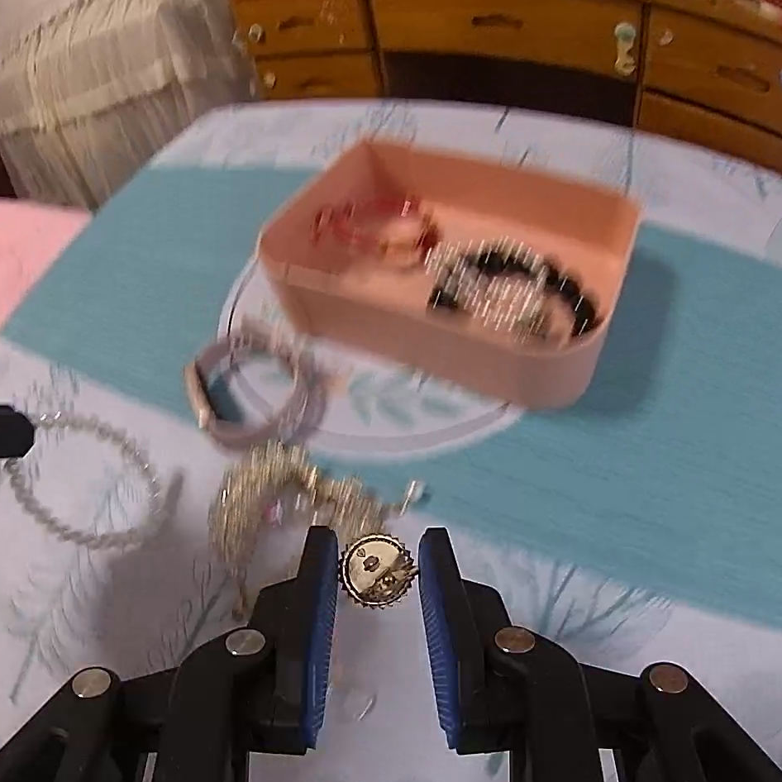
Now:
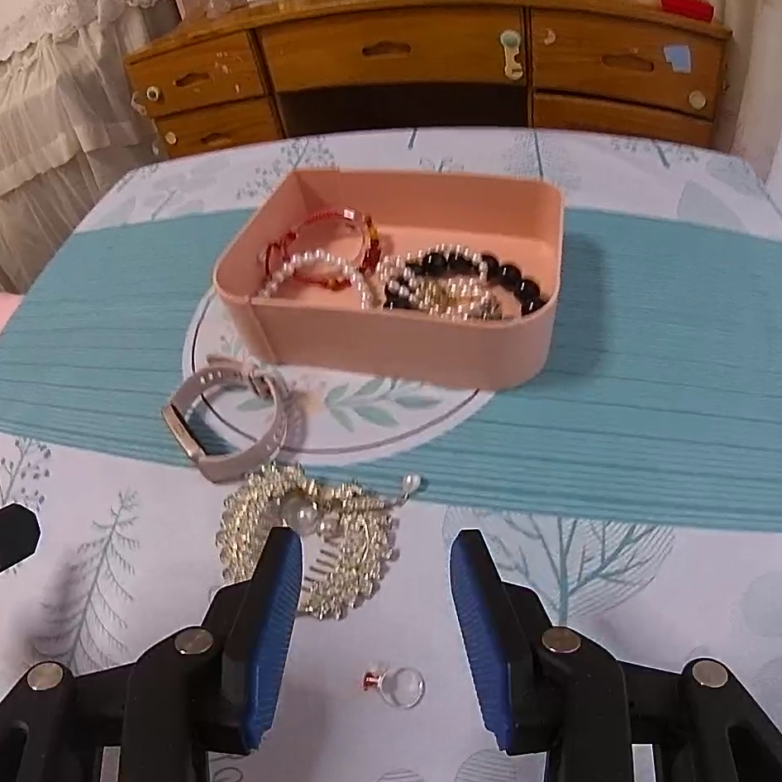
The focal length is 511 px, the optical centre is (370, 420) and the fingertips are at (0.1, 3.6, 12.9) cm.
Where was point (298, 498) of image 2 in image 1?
[297, 483]
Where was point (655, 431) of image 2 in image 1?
[683, 489]
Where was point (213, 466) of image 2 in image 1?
[222, 434]
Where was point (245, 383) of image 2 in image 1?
[272, 355]
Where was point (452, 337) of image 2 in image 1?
[491, 345]
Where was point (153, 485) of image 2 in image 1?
[163, 441]
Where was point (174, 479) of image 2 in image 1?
[183, 439]
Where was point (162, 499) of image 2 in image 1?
[169, 457]
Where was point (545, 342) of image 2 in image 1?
[589, 367]
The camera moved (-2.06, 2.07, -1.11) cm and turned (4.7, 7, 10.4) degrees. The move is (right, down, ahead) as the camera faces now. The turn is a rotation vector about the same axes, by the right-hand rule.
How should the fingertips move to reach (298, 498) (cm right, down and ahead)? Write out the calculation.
Same point in image 1: (297, 483)
Lens distortion: small
Corrected for the turn = (297, 483) rotated by (-4.7, -7, -10.4) degrees = (248, 546)
Parallax in x = 248 - 298 = -50 px
Pixels from centre = 248 - 370 = -122 px
Depth = (focal length · move right - pixels from centre · move ahead) / parallax = (511 · (-2.06) - (-122) · (-1.11)) / (-50) = (-1052.66 - 135.42) / (-50) = -1188.08 / (-50) = 23.8 cm
Right of the camera = (x - centre x) · depth / focal length = (298 - 370) · 23.8 / 511 = -3.4 cm
Down from the camera = (y - centre y) · depth / focal length = (498 - 420) · 23.8 / 511 = 3.6 cm
From the fingertips = (right, down, depth) - fingertips = (-3.4, 3.6, 23.8) - (0.1, 3.6, 12.9) = (-3.5, 0.0, 10.9) cm
Between the fingers? no
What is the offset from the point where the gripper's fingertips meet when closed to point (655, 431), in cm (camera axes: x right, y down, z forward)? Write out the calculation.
Same point in image 1: (683, 489)
Lens distortion: large, but it mostly cancels out here
Corrected for the turn = (683, 489) rotated by (-4.7, -7, -10.4) degrees = (616, 477)
Parallax in y = 477 - 431 = 46 px
Pixels from centre = 477 - 420 = 57 px
Depth = (focal length · move down - pixels from centre · move ahead) / parallax = (511 · 2.07 - 57 · (-1.11)) / 46 = (1057.77 - (-63.27)) / 46 = 1121.04 / 46 = 24.4 cm
Right of the camera ≈ 15.4 cm
Down from the camera ≈ 0.5 cm
From the fingertips = (right, down, depth) - fingertips = (15.4, 0.5, 24.4) - (0.1, 3.6, 12.9) = (15.3, -3.1, 11.5) cm
Between the fingers? no
